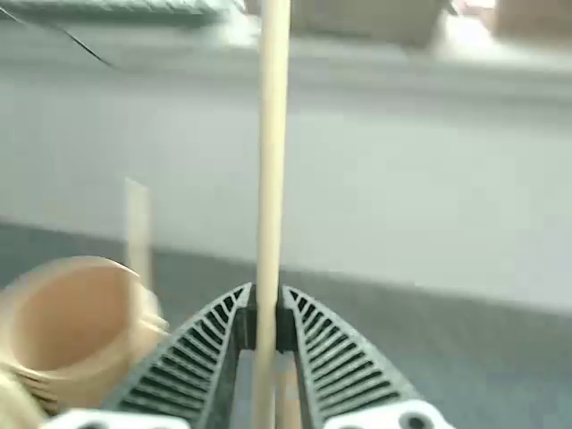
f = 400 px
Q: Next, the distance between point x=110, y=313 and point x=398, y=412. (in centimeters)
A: 22.6 cm
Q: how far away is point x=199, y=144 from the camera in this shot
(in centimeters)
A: 49.3 cm
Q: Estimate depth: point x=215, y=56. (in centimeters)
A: 42.4 cm
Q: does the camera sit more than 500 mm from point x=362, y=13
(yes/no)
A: no
